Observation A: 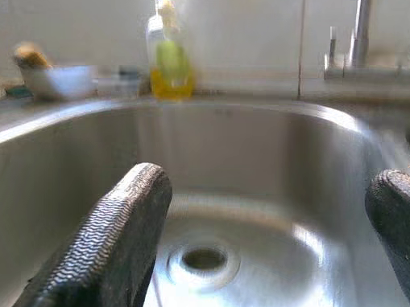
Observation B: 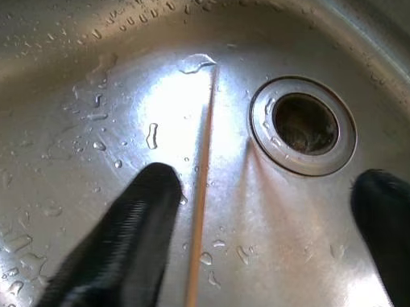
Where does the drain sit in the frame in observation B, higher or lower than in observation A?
higher
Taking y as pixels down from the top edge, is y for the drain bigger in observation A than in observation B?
yes
